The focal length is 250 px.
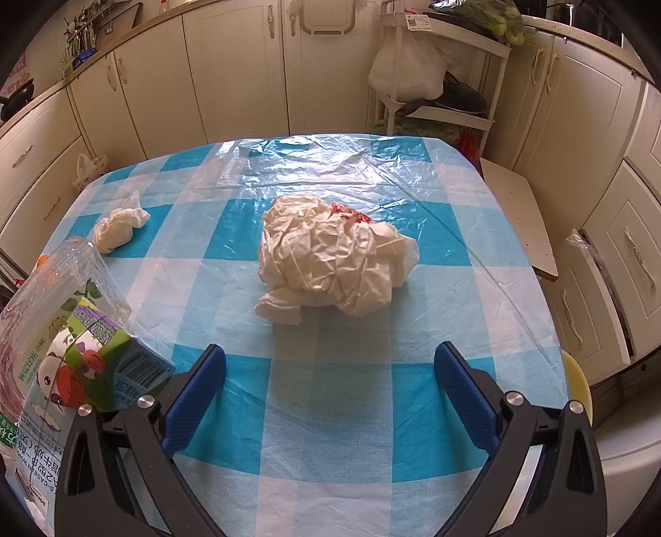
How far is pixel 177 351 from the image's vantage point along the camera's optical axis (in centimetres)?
11.1

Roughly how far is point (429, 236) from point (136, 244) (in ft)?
0.70

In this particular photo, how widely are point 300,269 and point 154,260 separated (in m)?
0.12

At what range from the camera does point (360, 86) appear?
71.3 cm

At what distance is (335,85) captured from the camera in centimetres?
71.6

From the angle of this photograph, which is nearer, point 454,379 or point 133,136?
point 454,379

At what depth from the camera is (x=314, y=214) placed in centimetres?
11.2

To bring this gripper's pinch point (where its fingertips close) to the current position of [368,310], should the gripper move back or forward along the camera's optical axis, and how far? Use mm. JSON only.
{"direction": "back", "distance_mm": 32}

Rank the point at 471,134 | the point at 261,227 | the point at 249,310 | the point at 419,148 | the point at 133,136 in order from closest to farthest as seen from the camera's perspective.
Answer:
the point at 249,310 < the point at 261,227 < the point at 419,148 < the point at 471,134 < the point at 133,136

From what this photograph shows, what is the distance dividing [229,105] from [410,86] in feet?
2.22

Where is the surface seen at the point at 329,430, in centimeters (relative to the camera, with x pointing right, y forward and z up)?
(-0.1, 9.4, -6.5)

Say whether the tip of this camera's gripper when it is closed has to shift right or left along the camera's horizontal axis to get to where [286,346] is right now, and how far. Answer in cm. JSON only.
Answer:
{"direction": "left", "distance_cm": 2.2}

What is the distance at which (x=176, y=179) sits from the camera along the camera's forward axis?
19.7cm

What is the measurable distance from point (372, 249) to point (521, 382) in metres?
0.11

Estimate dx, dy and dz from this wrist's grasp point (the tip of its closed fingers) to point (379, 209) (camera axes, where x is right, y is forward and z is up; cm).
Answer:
(3.2, 3.6, 8.2)

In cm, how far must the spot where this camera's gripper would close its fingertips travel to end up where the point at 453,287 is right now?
7.5

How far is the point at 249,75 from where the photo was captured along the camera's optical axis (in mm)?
670

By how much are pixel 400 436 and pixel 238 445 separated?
0.231 feet

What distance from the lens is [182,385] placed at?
0.08 m

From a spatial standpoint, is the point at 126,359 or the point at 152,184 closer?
the point at 126,359

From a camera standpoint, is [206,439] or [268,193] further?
[268,193]

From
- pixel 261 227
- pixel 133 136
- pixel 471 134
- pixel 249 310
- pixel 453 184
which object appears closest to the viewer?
pixel 249 310

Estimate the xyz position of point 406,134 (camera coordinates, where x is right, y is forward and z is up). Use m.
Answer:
(0.232, 0.670, 0.437)

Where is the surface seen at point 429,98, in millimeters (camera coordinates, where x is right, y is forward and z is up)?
(268, 529, 485)

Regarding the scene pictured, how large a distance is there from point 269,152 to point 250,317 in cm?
15.8

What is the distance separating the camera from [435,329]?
0.389 ft

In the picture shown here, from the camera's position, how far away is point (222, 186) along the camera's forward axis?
0.18 metres
